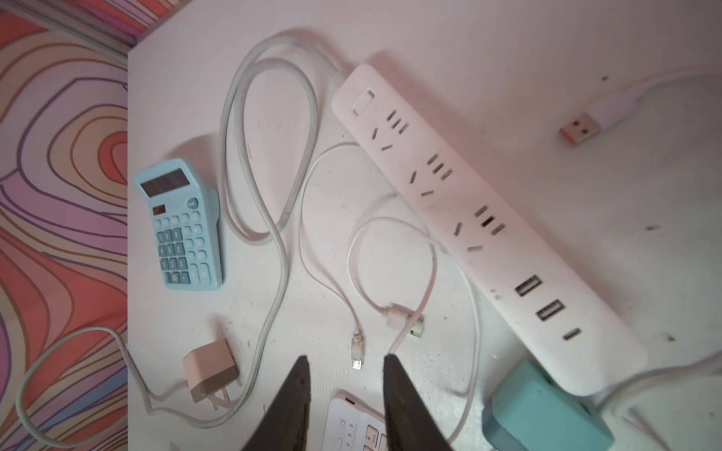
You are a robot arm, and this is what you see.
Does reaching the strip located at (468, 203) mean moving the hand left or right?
right

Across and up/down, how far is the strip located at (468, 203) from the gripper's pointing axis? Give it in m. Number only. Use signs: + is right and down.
0.070, -0.032

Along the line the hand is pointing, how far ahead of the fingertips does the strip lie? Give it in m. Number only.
0.077

